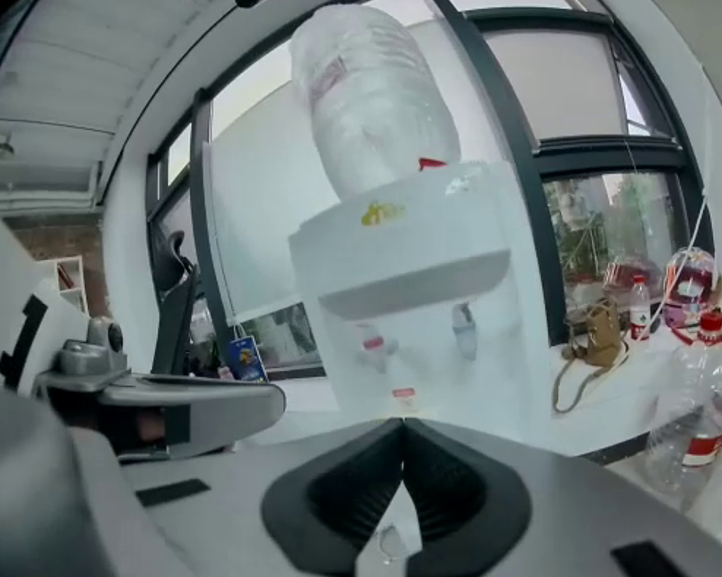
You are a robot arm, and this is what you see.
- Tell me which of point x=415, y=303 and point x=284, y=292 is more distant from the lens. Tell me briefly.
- I'd go with point x=284, y=292.
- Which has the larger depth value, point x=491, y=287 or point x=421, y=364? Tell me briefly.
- Point x=421, y=364, I'd say.
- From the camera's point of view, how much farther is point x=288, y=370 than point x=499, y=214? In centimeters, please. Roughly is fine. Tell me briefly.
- Roughly 92 cm farther from the camera.
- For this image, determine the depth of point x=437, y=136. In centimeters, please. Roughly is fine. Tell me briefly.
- About 28 cm from the camera.
